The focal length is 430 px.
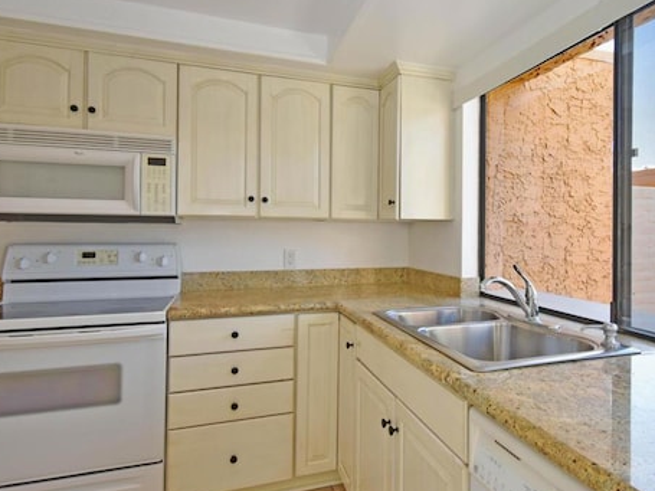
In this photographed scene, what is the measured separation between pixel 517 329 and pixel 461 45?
1323 mm

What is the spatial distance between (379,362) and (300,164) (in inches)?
47.4

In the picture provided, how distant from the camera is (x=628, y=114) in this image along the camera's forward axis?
139cm

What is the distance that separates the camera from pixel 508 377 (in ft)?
3.20

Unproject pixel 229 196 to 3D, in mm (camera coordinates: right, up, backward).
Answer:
(-487, 250, -2228)

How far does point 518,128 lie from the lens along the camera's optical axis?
7.00 ft

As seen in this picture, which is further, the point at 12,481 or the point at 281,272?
the point at 281,272

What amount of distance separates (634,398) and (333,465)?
1.56m

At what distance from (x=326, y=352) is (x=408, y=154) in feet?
3.58

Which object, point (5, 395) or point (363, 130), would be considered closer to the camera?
point (5, 395)

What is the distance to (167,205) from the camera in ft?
6.96

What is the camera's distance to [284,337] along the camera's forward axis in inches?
78.9

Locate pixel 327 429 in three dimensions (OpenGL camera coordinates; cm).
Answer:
(1, -88, -206)

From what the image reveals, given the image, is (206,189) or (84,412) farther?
(206,189)

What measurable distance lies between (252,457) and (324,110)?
177 centimetres

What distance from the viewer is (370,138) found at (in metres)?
2.41

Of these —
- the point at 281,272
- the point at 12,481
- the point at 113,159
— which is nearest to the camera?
the point at 12,481

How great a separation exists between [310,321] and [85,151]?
4.15 ft

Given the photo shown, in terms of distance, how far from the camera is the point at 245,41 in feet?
6.94

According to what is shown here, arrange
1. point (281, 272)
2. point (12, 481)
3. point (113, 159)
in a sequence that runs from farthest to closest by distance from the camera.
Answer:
point (281, 272)
point (113, 159)
point (12, 481)

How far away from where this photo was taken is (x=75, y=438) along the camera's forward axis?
176 centimetres

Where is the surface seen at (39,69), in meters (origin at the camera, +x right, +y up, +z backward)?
(-1.26, 0.78, -2.02)

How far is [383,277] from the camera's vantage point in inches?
107
